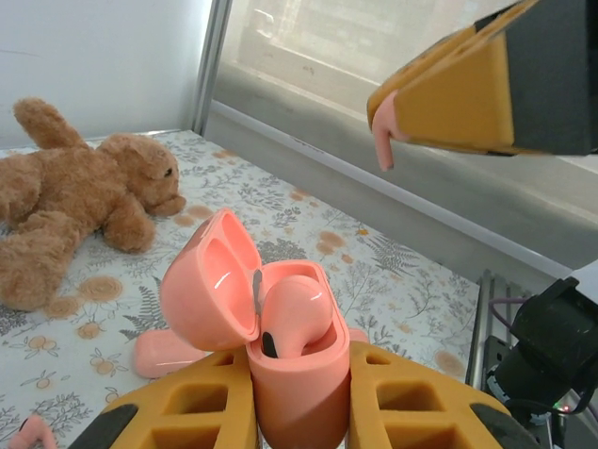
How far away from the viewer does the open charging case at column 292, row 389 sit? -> 6.8 centimetres
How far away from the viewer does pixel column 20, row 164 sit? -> 35.8 centimetres
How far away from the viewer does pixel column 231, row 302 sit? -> 7.5 centimetres
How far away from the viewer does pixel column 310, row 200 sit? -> 74.2 centimetres
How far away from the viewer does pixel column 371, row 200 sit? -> 83.1 centimetres
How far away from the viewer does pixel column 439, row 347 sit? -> 47.3 centimetres
